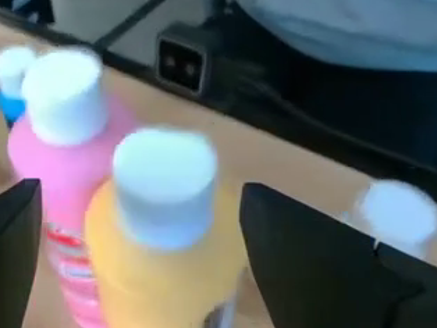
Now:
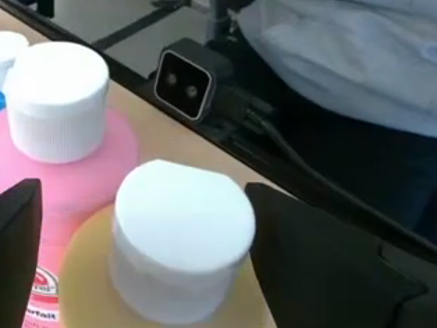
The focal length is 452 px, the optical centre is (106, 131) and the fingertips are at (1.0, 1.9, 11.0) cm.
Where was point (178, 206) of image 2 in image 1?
[166, 155]
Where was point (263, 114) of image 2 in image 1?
[257, 78]
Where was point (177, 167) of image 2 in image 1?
[159, 132]
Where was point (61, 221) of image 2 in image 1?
[84, 191]
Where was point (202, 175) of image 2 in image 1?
[178, 134]
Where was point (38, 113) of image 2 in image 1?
[52, 109]
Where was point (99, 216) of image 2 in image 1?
[109, 182]
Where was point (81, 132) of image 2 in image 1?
[88, 118]
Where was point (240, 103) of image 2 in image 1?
[234, 72]
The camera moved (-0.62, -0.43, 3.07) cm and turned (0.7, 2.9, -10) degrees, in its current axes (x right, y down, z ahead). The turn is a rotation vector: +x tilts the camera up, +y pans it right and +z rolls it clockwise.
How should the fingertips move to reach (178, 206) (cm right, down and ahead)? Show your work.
Same point in image 1: (166, 155)
Lens distortion: small
With the camera's turn undone = (166, 155) rotated by (-0.7, -2.9, 10) degrees = (137, 168)
Disparity in x = 137 - 178 = -41 px
Pixels from centre = 137 - 106 = 31 px
Depth = (focal length * move right - pixels from centre * move ahead) / disparity = (452 * (-0.62) - 31 * 3.07) / (-41) = (-280.24 - 95.17) / (-41) = -375.41 / (-41) = 9.2 cm
Right of the camera = (x - centre x) * depth / focal length = (178 - 106) * 9.2 / 452 = 1.5 cm
Down from the camera = (y - centre y) * depth / focal length = (206 - 131) * 9.2 / 452 = 1.5 cm
From the fingertips = (right, down, depth) - fingertips = (1.5, 1.5, 9.2) - (1.0, 1.9, 11.0) = (0.5, -0.4, -1.8) cm
If I closed now, would that point be between the fingertips? yes
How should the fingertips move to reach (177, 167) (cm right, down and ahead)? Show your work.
Same point in image 1: (159, 132)
Lens distortion: small
With the camera's turn undone = (159, 132) rotated by (-0.7, -2.9, 10) degrees = (135, 145)
Disparity in x = 135 - 177 = -42 px
Pixels from centre = 135 - 106 = 29 px
Depth = (focal length * move right - pixels from centre * move ahead) / disparity = (452 * (-0.62) - 29 * 3.07) / (-42) = (-280.24 - 89.03) / (-42) = -369.27 / (-42) = 8.8 cm
Right of the camera = (x - centre x) * depth / focal length = (177 - 106) * 8.8 / 452 = 1.4 cm
Down from the camera = (y - centre y) * depth / focal length = (167 - 131) * 8.8 / 452 = 0.7 cm
From the fingertips = (right, down, depth) - fingertips = (1.4, 0.7, 8.8) - (1.0, 1.9, 11.0) = (0.4, -1.2, -2.2) cm
If I closed now, would that point be between the fingertips? no
